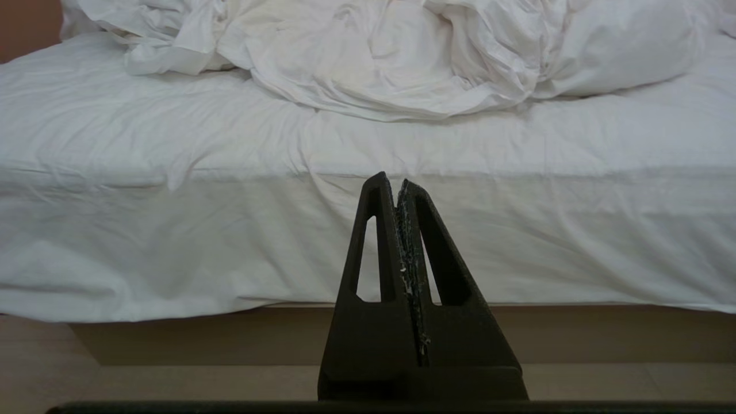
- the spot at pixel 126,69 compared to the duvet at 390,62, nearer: the duvet at 390,62
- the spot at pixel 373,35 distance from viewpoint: 586 millimetres
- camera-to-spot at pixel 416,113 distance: 480 millimetres
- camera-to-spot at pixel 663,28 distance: 496 millimetres
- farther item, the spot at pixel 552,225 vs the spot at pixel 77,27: the spot at pixel 77,27
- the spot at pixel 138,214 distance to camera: 494 millimetres
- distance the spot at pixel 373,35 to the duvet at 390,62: 67 millimetres
